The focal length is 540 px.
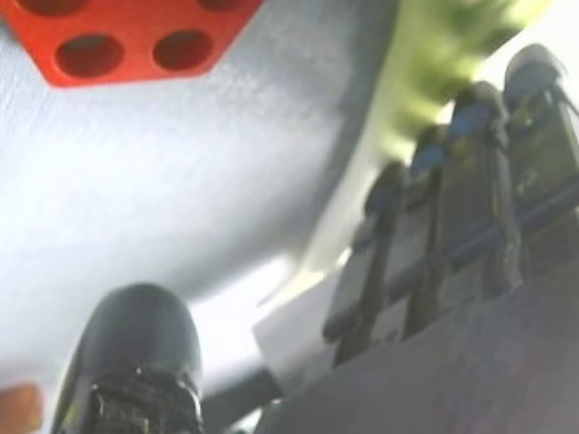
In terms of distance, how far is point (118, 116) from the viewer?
152 millimetres

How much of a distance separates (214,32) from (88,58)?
2.8 cm

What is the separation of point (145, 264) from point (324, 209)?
85 mm

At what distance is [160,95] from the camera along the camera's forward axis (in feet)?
0.493

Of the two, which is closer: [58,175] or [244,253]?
[58,175]

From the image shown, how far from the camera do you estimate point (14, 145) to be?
14.9cm

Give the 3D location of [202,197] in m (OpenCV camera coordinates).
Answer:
(-0.032, -0.007, 0.209)

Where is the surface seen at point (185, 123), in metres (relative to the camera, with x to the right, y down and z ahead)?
(-0.030, -0.027, 0.164)

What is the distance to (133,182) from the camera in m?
0.183

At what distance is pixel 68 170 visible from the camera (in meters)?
0.166

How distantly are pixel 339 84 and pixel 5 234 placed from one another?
0.380 ft

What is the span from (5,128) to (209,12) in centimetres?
6.1

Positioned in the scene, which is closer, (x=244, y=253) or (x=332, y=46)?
(x=332, y=46)

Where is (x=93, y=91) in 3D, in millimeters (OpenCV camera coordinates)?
(-47, -30, 141)

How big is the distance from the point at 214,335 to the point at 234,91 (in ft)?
1.092

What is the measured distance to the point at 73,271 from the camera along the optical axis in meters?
0.227

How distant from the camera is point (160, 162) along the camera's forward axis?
178mm

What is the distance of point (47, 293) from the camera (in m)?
0.239

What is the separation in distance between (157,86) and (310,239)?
169 mm

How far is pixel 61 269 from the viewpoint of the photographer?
221 millimetres
